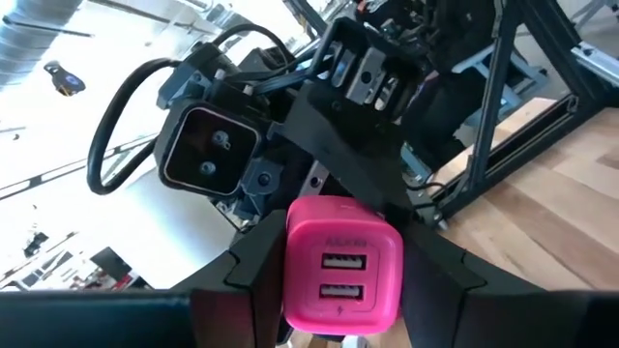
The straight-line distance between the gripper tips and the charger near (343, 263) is 3 centimeters.
